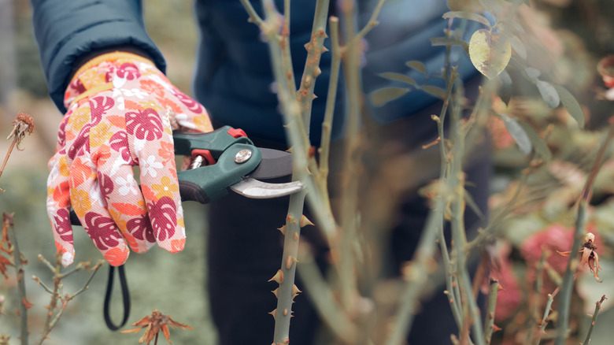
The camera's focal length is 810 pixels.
In reality, the glove with leaf pattern at (109,154) is 9 centimeters wide.
The vector from the glove with leaf pattern at (109,154) to the glove cuff at (98,75) has a length of 12 centimeters.
In this image, the depth of the glove cuff is roughly 73 centimeters.
